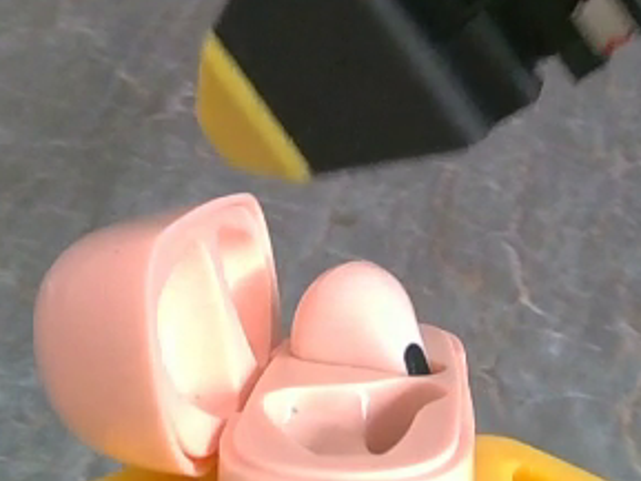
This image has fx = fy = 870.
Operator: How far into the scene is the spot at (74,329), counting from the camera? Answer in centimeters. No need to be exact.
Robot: About 7 centimeters from the camera.
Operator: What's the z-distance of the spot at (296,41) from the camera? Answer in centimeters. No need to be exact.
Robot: Maybe 16 centimeters.
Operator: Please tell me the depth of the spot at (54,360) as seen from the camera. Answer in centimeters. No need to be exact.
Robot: 7 centimeters from the camera.
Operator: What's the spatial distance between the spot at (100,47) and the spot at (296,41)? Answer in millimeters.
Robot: That's roughly 294 millimeters.
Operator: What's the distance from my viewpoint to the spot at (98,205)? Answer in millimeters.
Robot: Maybe 378 millimeters.
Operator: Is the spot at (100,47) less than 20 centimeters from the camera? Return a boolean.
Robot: false
